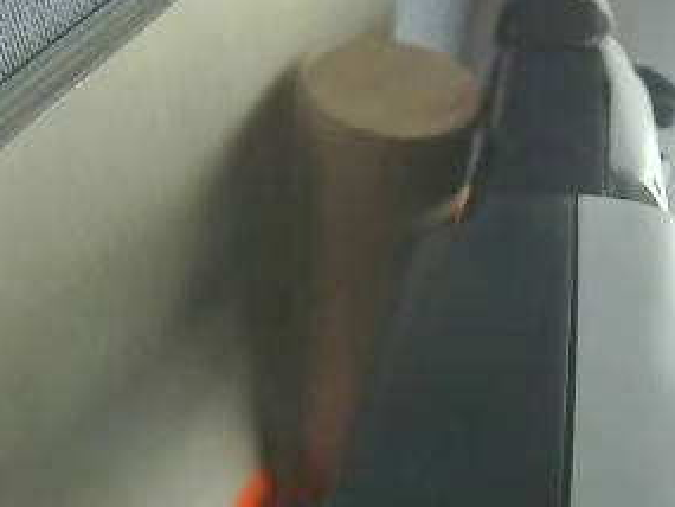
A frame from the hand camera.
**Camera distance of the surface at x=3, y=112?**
76mm

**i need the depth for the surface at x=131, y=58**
86mm

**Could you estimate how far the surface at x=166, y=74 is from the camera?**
93mm

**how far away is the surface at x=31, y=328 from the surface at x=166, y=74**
32mm

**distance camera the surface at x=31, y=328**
85mm

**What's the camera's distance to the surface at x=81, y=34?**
84mm

